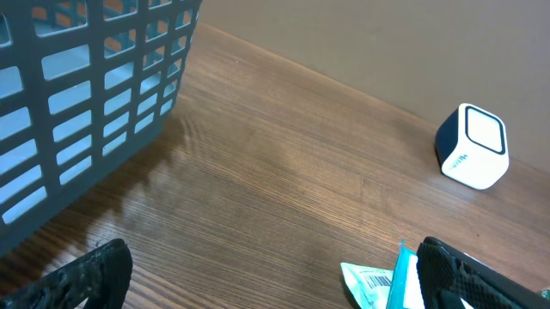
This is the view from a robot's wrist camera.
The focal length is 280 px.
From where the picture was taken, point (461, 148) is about 0.436 m away.
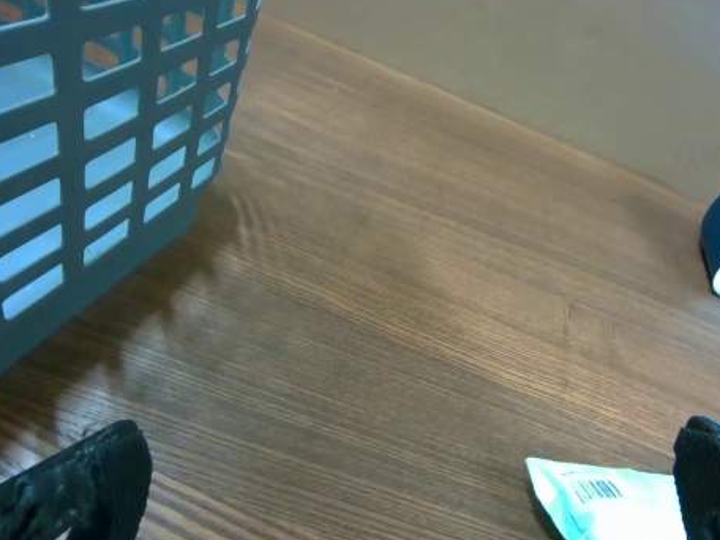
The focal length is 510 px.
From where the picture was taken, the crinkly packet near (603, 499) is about 0.223 m away.
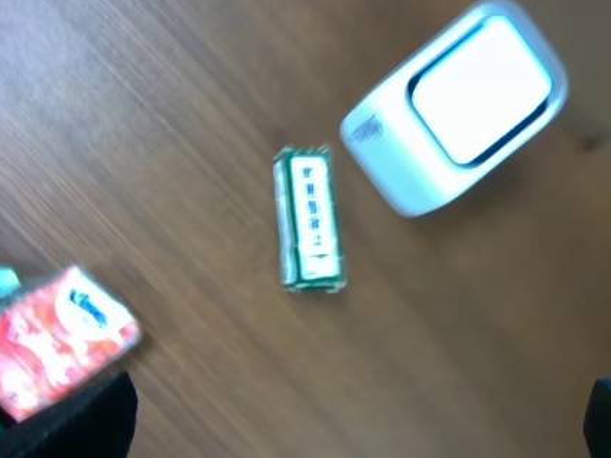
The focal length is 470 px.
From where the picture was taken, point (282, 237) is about 0.331 m away.
